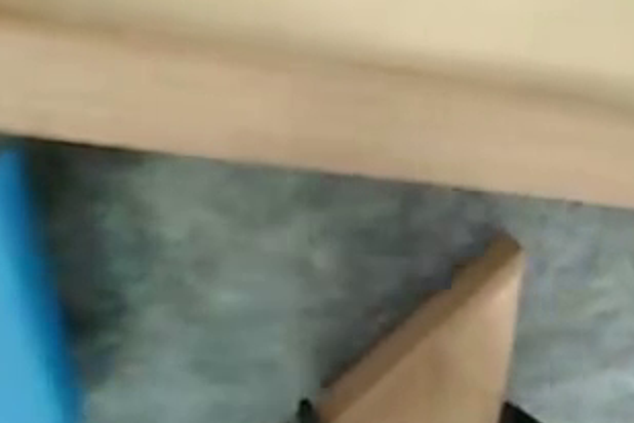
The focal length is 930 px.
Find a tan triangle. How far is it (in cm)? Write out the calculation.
Pixel: (413, 415)
Edges: (341, 379), (501, 401)
Span in pixels = √((501 − 341)² + (401 − 379)²) = 162 px
Physical span ≈ 2.0 cm
Depth = focal length × physical span / span in pixels = 930 × 2.0 / 162 = 11.5 cm
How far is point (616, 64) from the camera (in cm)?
9.9
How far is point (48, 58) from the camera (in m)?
0.081
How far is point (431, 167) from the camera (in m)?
0.094
